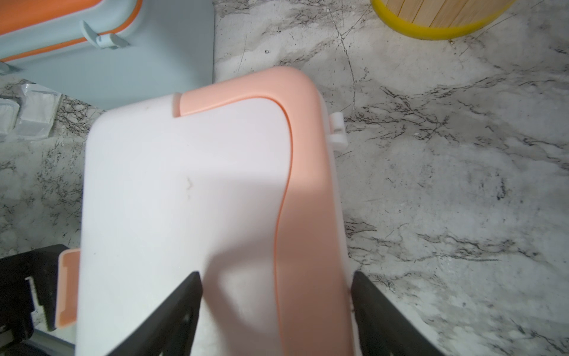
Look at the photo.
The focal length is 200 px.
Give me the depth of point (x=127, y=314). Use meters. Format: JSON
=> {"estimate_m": 0.107}
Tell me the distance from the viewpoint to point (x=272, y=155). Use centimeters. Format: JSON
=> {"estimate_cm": 9.3}
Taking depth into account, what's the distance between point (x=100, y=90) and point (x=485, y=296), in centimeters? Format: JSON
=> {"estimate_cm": 49.7}
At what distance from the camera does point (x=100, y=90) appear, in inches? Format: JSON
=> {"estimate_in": 10.6}
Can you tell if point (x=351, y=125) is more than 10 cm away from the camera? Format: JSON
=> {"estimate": true}
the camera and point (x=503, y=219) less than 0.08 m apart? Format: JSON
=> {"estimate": false}
